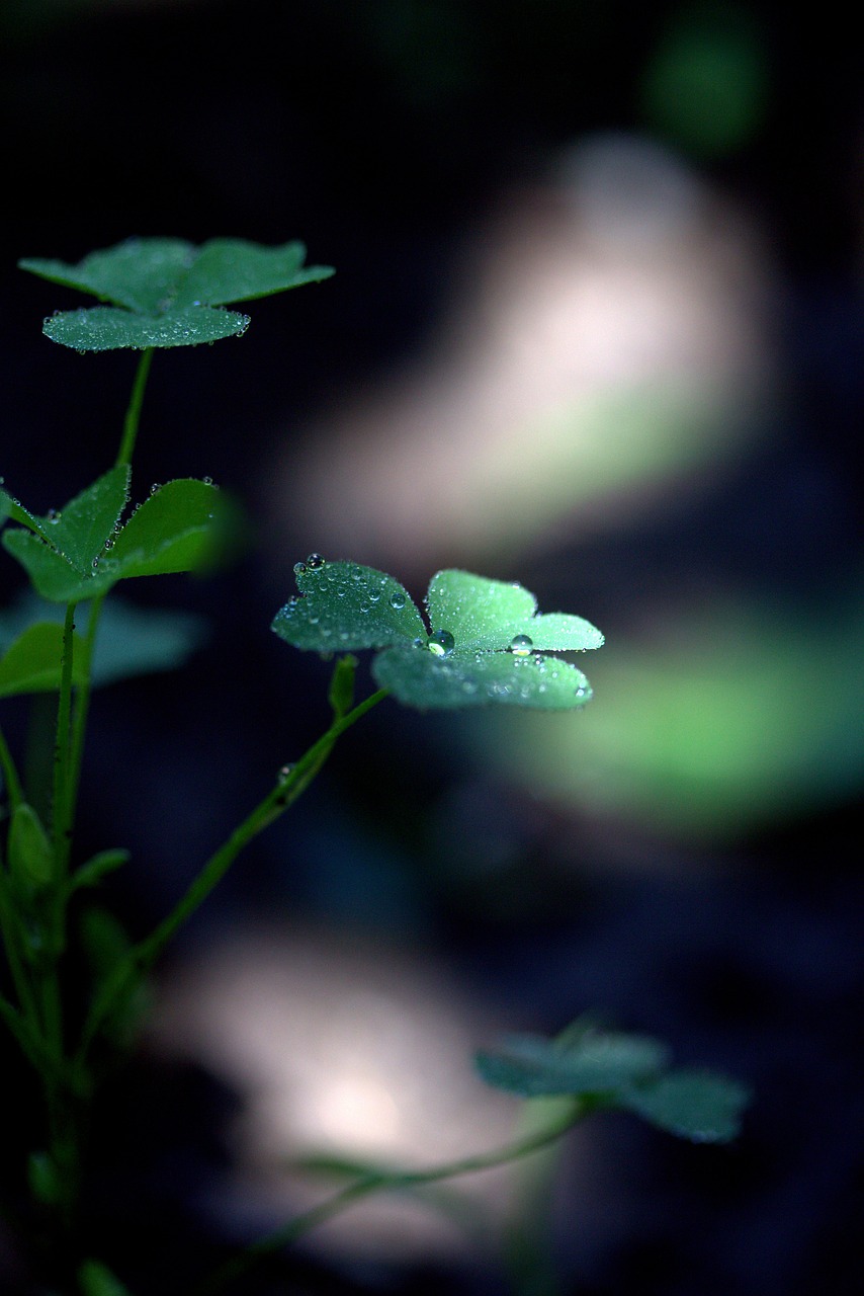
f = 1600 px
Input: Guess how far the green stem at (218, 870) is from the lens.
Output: ~10.0 cm
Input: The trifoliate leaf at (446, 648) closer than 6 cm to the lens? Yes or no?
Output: no
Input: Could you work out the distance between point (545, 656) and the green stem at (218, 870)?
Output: ~2.6 cm
